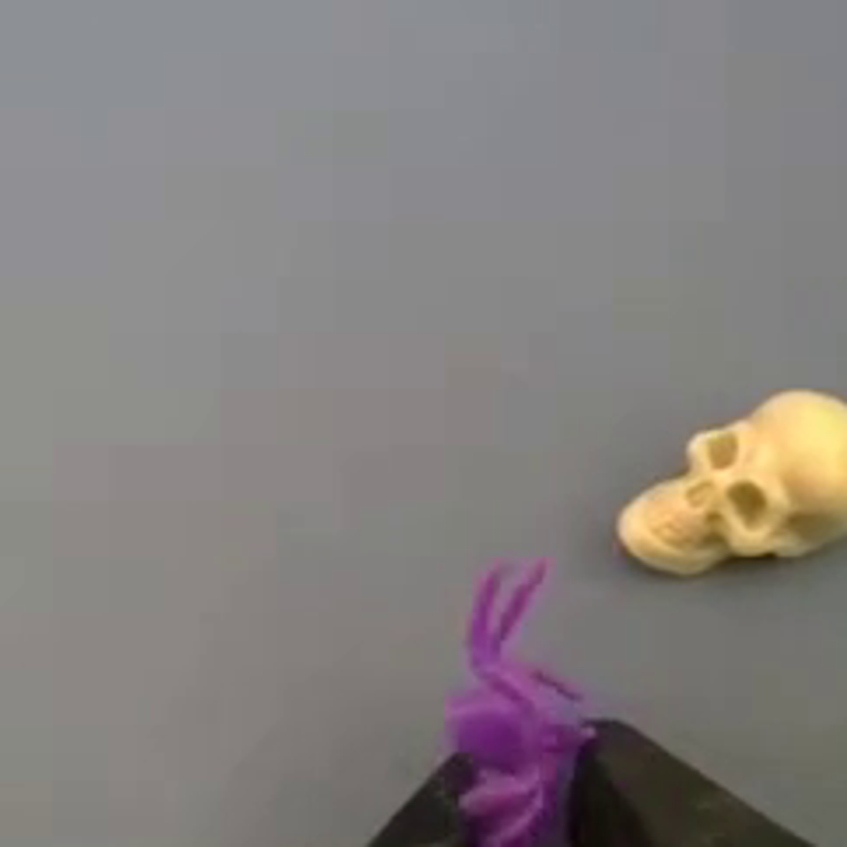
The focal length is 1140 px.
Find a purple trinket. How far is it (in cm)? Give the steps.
Pixel: (512, 729)
Edges: (460, 755), (594, 729)
Apparent size = √((594 - 460)² + (755 - 729)²) = 136 px
Real size ≈ 1.2 cm
Depth = focal length × real size / apparent size = 1140 × 1.2 / 136 = 10.1 cm
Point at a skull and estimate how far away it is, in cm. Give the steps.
Pixel: (771, 491)
Edges: (715, 427), (780, 559)
Apparent size = √((780 - 715)² + (559 - 427)²) = 147 px
Real size ≈ 1.3 cm
Depth = focal length × real size / apparent size = 1140 × 1.3 / 147 = 10.1 cm
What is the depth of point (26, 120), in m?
0.12
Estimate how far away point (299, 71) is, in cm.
11.8
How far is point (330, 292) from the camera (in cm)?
11.0
